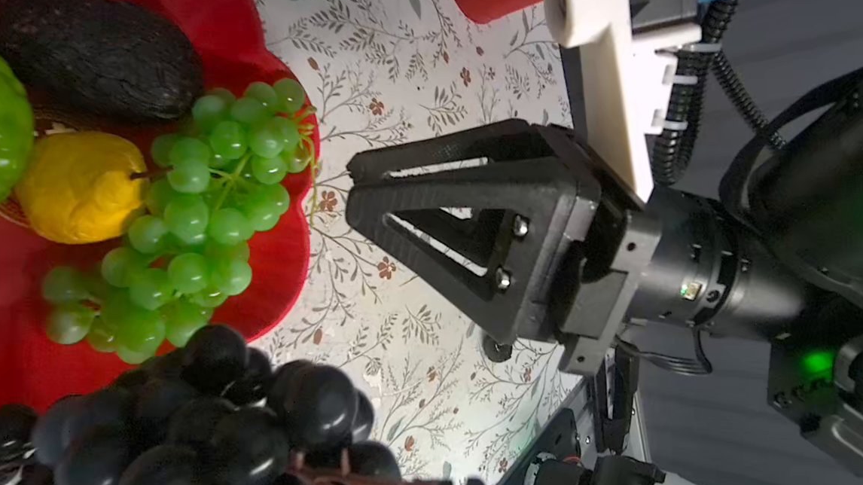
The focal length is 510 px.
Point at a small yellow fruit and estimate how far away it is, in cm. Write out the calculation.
Position in the image: (81, 193)
Endpoints: (80, 132), (80, 242)
Size in the image = 242 - 132 = 110 px
Actual size ≈ 4.8 cm
Distance from the camera = focal length · actual size / size in the image = 510 · 4.8 / 110 = 22.3 cm
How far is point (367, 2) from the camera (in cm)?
42.2
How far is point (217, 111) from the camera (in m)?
0.266
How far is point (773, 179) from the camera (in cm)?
19.3
